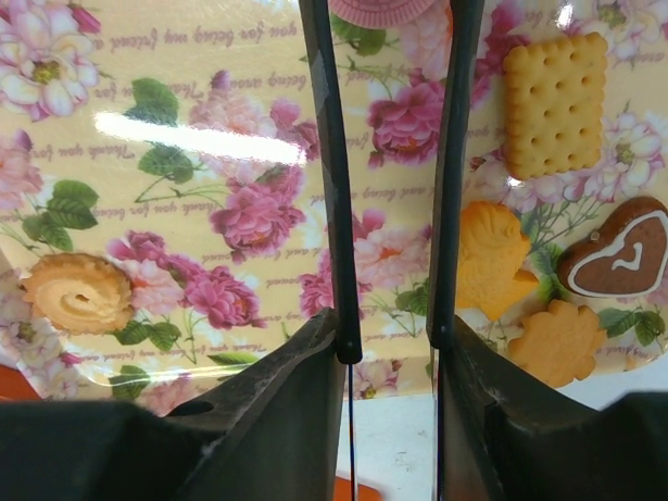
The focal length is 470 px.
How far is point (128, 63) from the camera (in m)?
0.15
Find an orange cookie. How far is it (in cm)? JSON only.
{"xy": [494, 285], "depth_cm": 19.2}
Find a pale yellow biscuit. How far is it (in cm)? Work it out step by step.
Pixel: (555, 70)
Opposite edges: (555, 40), (557, 171)
Size in the image = √((557 - 555)² + (171 - 40)²) = 131 px
Physical size ≈ 4.5 cm
Distance = focal length × physical size / size in the image = 470 × 4.5 / 131 = 16.1 cm
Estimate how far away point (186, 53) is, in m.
0.15
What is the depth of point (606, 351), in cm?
23.2
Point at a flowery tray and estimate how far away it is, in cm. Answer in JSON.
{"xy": [130, 149], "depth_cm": 16.7}
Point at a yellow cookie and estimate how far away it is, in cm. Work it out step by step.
Pixel: (79, 288)
Opposite edges: (26, 293), (130, 293)
Size in the image = 130 - 26 = 104 px
Physical size ≈ 4.2 cm
Distance = focal length × physical size / size in the image = 470 × 4.2 / 104 = 19.0 cm
